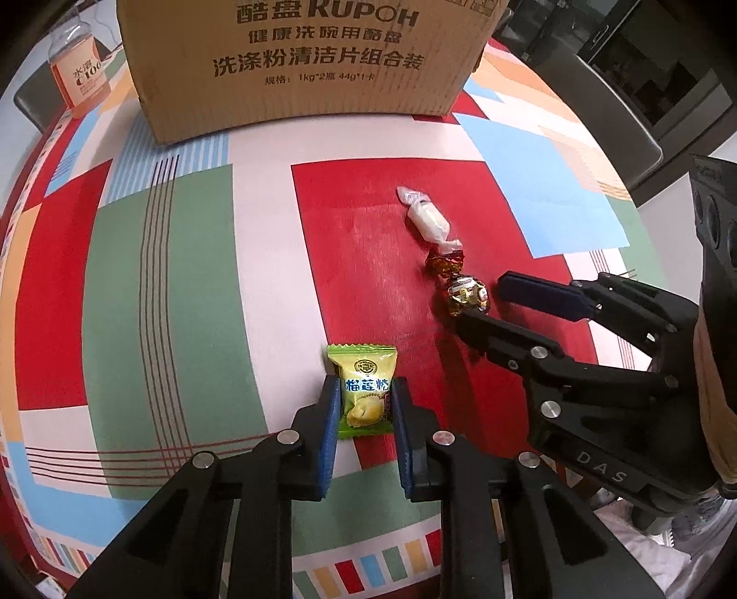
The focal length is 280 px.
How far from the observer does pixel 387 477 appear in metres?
0.119

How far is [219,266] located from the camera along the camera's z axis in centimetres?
13.0

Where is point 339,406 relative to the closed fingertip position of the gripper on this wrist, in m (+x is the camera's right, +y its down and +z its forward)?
(-0.010, 0.003, -0.020)

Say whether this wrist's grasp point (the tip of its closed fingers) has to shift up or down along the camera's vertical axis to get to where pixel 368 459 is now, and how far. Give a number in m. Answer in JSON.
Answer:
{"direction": "down", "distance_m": 0.033}

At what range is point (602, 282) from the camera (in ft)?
0.395

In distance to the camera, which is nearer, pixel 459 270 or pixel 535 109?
pixel 459 270

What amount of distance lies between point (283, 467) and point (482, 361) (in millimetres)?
116

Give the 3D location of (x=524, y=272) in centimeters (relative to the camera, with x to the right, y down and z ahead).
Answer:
(10.7, -2.8, 16.7)

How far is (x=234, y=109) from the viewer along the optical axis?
134mm

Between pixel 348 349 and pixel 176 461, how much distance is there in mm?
104

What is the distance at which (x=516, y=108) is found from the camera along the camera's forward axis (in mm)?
245

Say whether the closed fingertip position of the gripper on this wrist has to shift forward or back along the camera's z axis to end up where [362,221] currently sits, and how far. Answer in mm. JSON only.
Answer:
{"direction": "forward", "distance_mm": 21}

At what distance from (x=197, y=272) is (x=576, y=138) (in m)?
0.489

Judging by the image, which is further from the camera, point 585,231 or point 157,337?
point 585,231

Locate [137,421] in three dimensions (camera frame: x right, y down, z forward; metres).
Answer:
(-0.115, 0.054, 0.100)

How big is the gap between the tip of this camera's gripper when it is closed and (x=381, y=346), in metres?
0.022

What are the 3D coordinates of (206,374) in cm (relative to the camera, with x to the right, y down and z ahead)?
(-7.4, 2.9, 11.6)

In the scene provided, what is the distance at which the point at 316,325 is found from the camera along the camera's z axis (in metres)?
0.132

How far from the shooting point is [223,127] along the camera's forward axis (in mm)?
145

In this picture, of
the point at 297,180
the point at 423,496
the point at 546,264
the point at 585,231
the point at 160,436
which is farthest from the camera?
the point at 585,231

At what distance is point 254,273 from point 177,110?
0.126 metres

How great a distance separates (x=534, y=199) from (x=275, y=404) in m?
0.240

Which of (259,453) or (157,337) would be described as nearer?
(259,453)

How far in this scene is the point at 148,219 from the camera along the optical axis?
12.8 centimetres

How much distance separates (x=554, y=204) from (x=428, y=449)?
238 millimetres

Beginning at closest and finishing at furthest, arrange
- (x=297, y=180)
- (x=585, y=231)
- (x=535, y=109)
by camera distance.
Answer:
1. (x=297, y=180)
2. (x=585, y=231)
3. (x=535, y=109)

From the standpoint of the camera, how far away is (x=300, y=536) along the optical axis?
10.2cm
